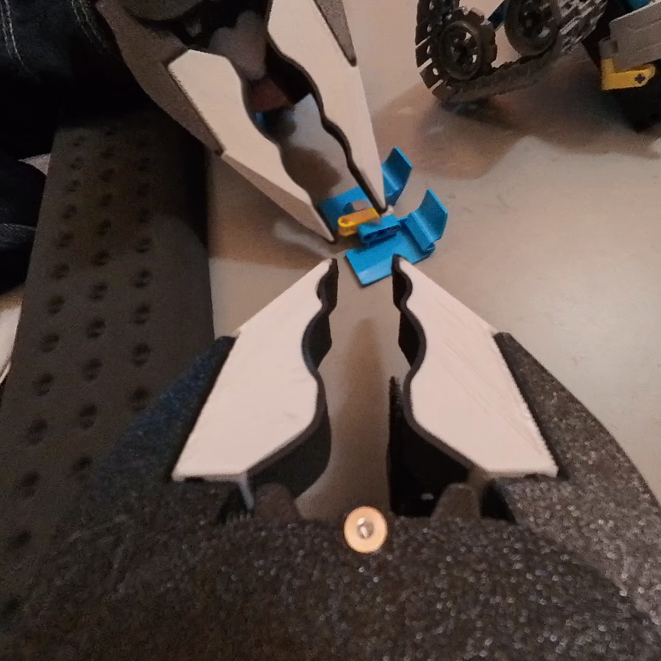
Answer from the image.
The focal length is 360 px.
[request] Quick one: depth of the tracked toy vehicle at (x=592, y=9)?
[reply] 135 mm
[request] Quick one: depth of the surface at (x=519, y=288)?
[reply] 167 mm
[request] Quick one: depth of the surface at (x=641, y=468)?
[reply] 132 mm
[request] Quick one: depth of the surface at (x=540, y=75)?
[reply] 156 mm
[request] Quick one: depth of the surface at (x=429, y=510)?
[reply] 146 mm
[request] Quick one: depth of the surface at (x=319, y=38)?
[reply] 147 mm
